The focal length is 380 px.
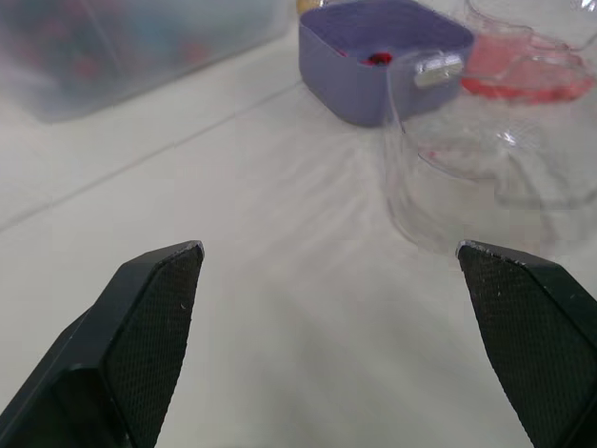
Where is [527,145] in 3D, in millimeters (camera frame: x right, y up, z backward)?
(203, 70, -331)

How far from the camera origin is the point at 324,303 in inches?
8.90

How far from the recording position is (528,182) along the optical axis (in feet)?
0.986

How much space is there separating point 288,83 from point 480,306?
0.364m

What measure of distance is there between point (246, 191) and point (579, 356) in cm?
25.3

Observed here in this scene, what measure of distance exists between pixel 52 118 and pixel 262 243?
0.828ft

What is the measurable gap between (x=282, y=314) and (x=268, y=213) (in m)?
0.084

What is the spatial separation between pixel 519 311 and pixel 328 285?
16.5cm

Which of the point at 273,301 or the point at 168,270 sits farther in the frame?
the point at 273,301

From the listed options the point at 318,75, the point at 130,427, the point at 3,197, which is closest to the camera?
the point at 130,427

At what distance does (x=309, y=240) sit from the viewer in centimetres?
26.1

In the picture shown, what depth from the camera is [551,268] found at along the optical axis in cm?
7.3

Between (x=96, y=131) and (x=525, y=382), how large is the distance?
37.8cm

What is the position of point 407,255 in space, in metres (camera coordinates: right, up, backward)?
(0.073, -0.021, -0.252)

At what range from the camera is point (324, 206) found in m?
0.282

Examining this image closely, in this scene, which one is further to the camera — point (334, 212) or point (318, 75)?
point (318, 75)

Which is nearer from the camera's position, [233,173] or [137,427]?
[137,427]

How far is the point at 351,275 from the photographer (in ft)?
0.792

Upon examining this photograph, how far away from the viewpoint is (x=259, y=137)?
1.118 feet

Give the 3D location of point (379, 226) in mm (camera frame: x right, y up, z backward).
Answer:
(58, -2, -268)

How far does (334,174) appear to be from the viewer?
30.4cm

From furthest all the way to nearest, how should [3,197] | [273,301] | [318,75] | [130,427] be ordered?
[318,75], [3,197], [273,301], [130,427]

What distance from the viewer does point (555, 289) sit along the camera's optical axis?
6.8cm
